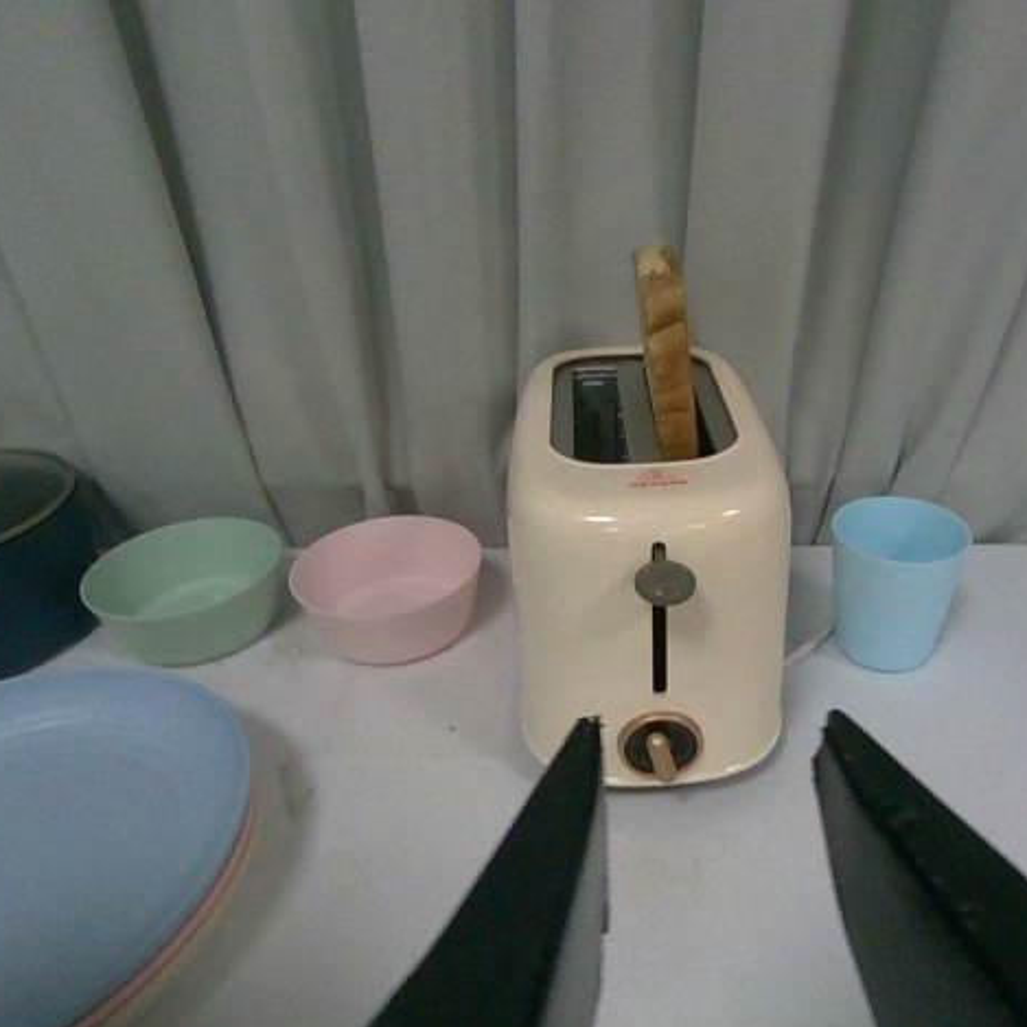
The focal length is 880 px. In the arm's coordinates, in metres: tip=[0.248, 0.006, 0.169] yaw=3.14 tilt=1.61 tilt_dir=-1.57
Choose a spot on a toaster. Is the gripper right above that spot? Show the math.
Toaster: at (649, 574)
Where the gripper would land: below the image
Error right in the image ≈ 0.007 m
Error up in the image ≈ 0.218 m
Image right, in the arm's axes = (cos(yaw), sin(yaw)) = (cos(3.14), sin(3.14)) = (-1.000, 0.002)
Image up, in the arm's axes = (-sin(yaw), cos(yaw)) = (-0.002, -1.000)
Move = error right · image right + error up · image up = 0.007 · (-1.000, 0.002) + 0.218 · (-0.002, -1.000) = (-0.007, -0.218) m
Target = tip + move = (0.248, 0.006) + (-0.007, -0.218) = (0.241, -0.212) m
Length of the move = √((-0.007)² + (-0.218)²) = 0.218 m
Lined up (within 0.02 m)? 0.218 ≥ 0.02, so no
